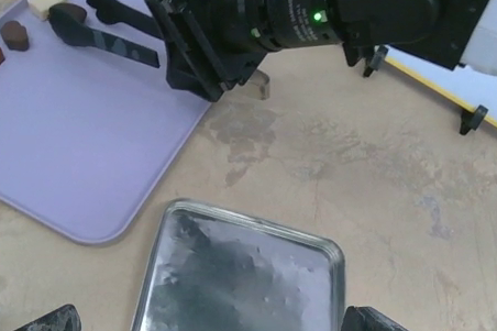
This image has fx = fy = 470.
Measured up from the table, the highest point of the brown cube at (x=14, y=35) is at 0.7 inches.
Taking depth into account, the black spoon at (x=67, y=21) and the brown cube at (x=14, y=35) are 2.1 inches apart.
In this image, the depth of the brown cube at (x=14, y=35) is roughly 17.9 inches.
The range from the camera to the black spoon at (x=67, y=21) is 17.9 inches.
